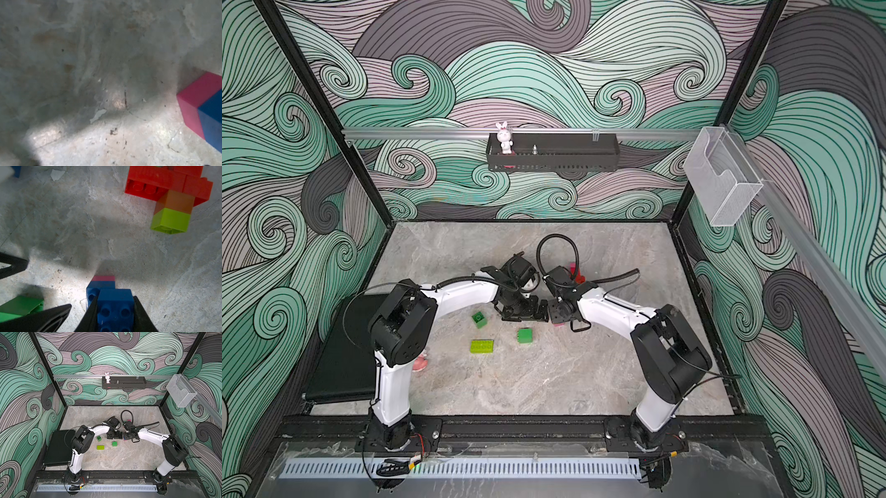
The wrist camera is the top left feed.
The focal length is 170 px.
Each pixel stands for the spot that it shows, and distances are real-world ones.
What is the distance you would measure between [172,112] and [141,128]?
27 mm

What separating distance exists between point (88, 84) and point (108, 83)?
0.012m

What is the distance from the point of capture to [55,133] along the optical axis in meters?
0.097

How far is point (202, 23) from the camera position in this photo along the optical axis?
0.106 meters

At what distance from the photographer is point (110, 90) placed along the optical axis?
0.100 m

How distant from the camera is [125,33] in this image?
0.091 metres

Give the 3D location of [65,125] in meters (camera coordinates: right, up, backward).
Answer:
(-0.026, -0.022, -0.097)

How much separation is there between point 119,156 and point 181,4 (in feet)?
0.335

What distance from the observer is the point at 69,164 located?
0.107 m

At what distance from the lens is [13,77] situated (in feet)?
0.265

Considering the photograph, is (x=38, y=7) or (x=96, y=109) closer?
(x=38, y=7)

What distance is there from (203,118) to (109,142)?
6.3 centimetres

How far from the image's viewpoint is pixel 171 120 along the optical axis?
12.5cm

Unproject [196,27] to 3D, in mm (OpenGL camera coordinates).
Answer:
(56, 35, -105)

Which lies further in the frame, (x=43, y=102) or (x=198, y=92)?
(x=198, y=92)

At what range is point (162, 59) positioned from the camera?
105mm

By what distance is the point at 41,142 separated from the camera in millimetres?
96

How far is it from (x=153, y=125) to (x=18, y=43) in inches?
3.82

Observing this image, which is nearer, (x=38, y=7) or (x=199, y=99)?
(x=38, y=7)

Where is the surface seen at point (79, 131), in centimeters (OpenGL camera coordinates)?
(-1.8, -2.7, -10.2)
